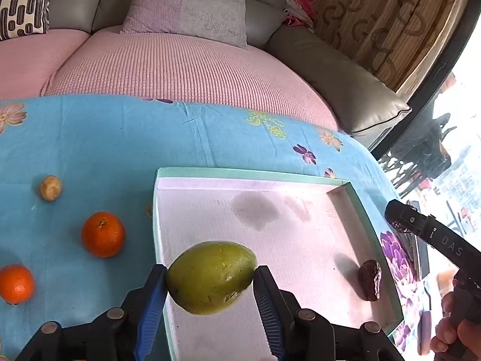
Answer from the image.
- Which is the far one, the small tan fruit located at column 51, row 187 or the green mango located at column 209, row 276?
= small tan fruit
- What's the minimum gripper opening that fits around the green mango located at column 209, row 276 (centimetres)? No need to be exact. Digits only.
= 4
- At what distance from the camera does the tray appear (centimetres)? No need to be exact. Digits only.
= 27
